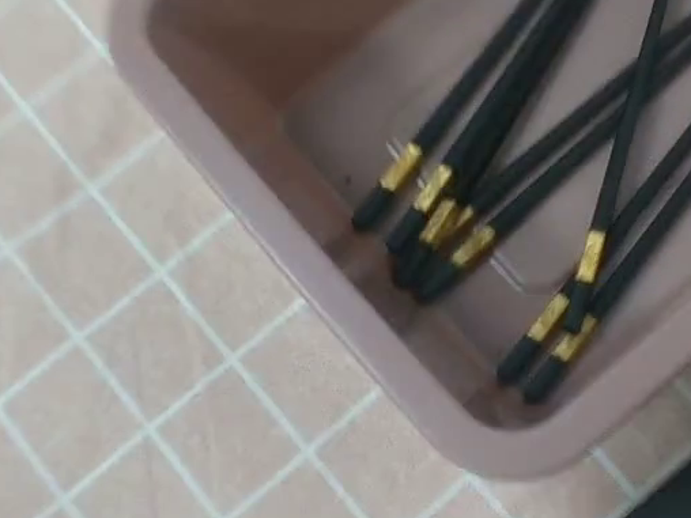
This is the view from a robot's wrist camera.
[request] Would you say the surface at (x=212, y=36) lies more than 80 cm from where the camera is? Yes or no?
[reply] No
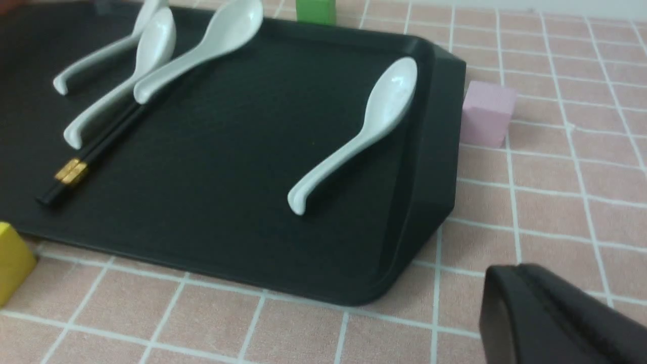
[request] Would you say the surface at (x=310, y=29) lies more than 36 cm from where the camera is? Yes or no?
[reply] Yes
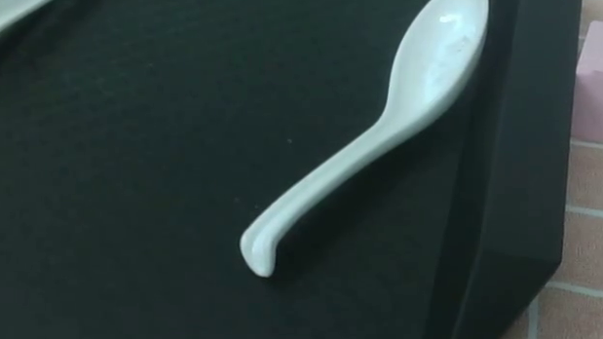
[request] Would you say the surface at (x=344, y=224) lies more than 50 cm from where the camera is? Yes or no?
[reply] No
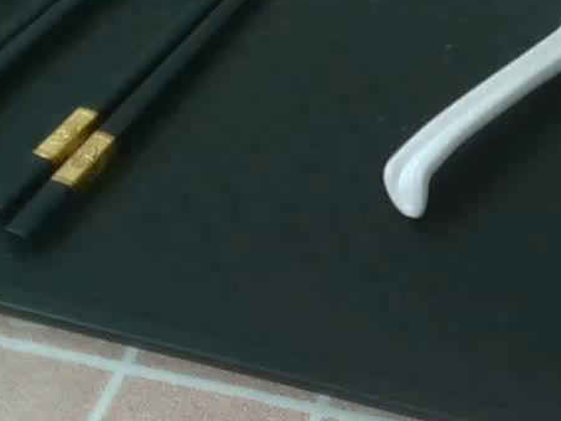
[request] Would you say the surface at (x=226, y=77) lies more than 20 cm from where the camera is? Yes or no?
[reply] Yes
